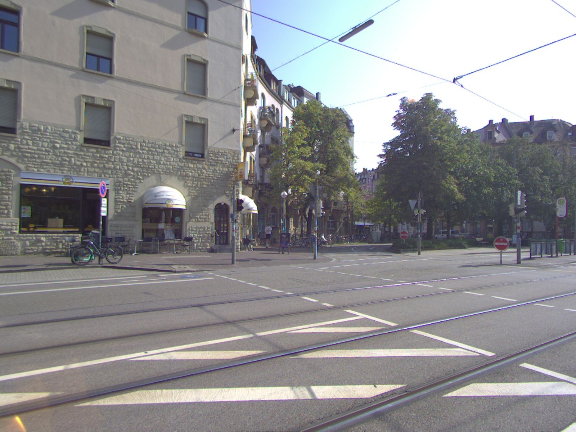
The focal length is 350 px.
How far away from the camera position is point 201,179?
19996 millimetres

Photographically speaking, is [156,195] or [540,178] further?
[540,178]

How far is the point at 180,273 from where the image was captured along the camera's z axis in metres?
12.1

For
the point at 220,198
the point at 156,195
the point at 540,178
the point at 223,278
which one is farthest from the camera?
the point at 540,178

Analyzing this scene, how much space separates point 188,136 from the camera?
19.9m

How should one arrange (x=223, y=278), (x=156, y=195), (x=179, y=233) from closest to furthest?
(x=223, y=278)
(x=156, y=195)
(x=179, y=233)

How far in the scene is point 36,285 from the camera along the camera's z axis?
9054mm

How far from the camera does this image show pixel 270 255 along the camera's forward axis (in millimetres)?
18616

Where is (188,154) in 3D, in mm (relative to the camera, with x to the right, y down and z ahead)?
(-5580, -3318, 19599)

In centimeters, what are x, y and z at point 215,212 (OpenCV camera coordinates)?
(-496, -20, 2382)

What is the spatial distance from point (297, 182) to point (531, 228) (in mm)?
50441

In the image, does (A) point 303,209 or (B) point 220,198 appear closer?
(B) point 220,198

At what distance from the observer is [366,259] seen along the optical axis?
17.4 m

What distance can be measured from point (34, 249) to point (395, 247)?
75.8 feet

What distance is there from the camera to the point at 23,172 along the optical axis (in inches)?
596

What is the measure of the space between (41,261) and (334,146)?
27.7 metres

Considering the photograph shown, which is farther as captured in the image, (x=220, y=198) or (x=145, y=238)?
(x=220, y=198)

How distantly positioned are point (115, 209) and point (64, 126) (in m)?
4.28

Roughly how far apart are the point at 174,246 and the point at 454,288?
14443mm

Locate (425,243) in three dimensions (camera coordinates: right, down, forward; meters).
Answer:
(11.16, 2.13, 29.44)

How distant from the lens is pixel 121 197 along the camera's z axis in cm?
1747

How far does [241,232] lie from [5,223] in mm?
13857

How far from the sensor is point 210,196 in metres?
20.3
